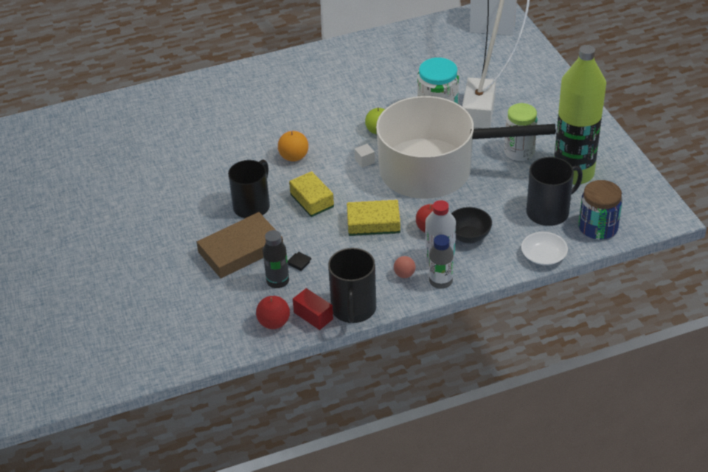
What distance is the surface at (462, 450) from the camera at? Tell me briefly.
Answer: Roughly 2.11m from the viewpoint.
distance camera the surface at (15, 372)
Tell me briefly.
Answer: 2.31m, roughly.
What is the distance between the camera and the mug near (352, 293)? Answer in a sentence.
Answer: I'd say 2.29m.
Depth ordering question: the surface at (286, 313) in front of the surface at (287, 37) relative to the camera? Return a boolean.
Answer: true
